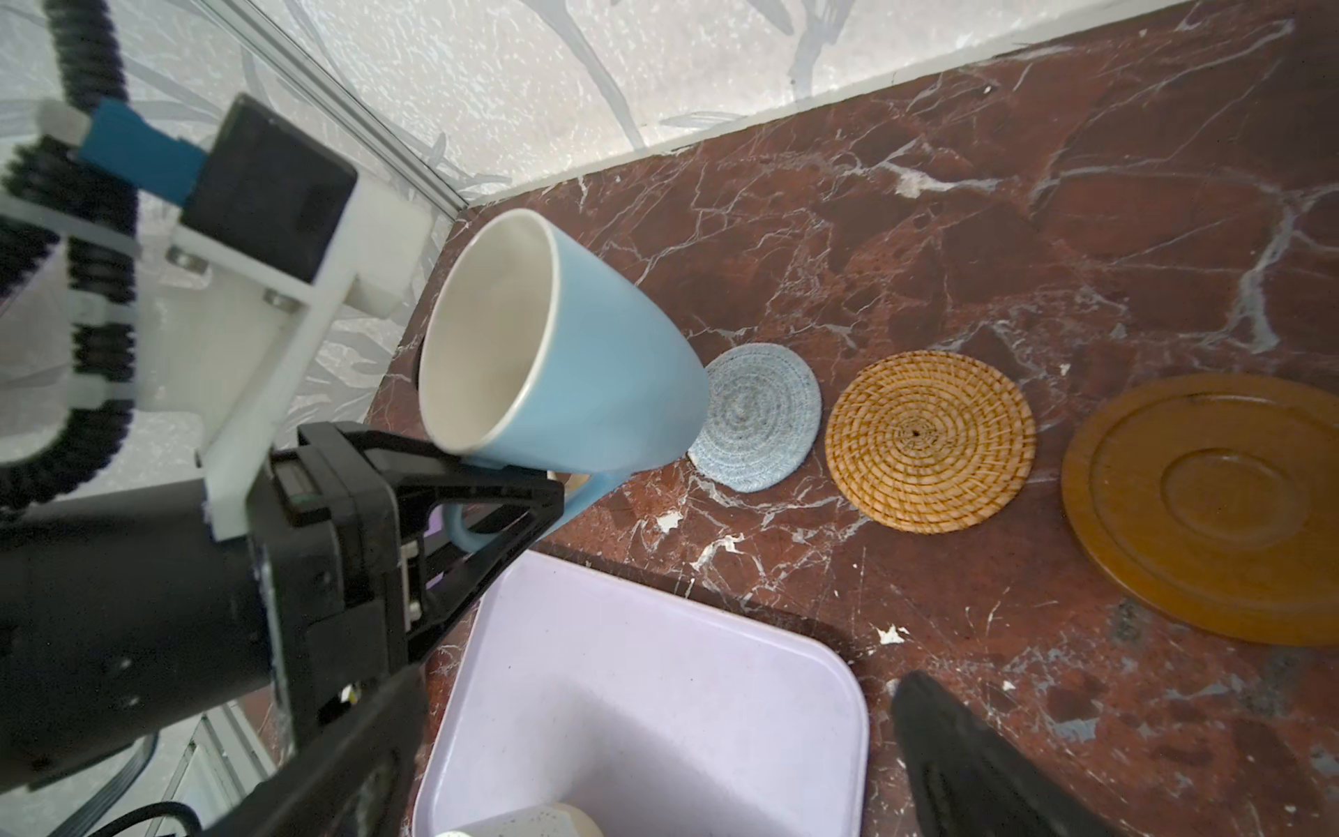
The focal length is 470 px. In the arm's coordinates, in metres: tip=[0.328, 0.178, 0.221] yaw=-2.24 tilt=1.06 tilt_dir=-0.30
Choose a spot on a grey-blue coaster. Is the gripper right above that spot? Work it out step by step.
Grey-blue coaster: pixel (764, 405)
Going straight down, the gripper lands at: (854, 687)
Error right in the picture ≈ -0.030 m
Error up in the picture ≈ 0.168 m
Picture right, in the arm's axes = (cos(yaw), sin(yaw)) = (cos(-2.24), sin(-2.24)) = (-0.620, -0.784)
Picture up, in the arm's axes = (-sin(yaw), cos(yaw)) = (0.784, -0.620)
Move = error right · picture right + error up · picture up = -0.030 · (-0.620, -0.784) + 0.168 · (0.784, -0.620) = (0.150, -0.081) m
Goal = tip + move = (0.328, 0.178) + (0.150, -0.081) = (0.478, 0.097) m
Length of the move = √(0.150² + (-0.081)²) = 0.170 m
Lined up (within 0.02 m)? 0.170 ≥ 0.02, so no
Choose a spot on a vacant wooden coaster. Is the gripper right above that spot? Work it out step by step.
Vacant wooden coaster: pixel (932, 431)
Going straight down, the gripper lands at: (854, 687)
Error right in the picture ≈ 0.066 m
Error up in the picture ≈ 0.124 m
Picture right, in the arm's axes = (cos(yaw), sin(yaw)) = (cos(-2.24), sin(-2.24)) = (-0.620, -0.784)
Picture up, in the arm's axes = (-sin(yaw), cos(yaw)) = (0.784, -0.620)
Move = error right · picture right + error up · picture up = 0.066 · (-0.620, -0.784) + 0.124 · (0.784, -0.620) = (0.056, -0.129) m
Goal = tip + move = (0.328, 0.178) + (0.056, -0.129) = (0.384, 0.049) m
Length of the move = √(0.056² + (-0.129)²) = 0.141 m
Lined up (within 0.02 m)? 0.141 ≥ 0.02, so no
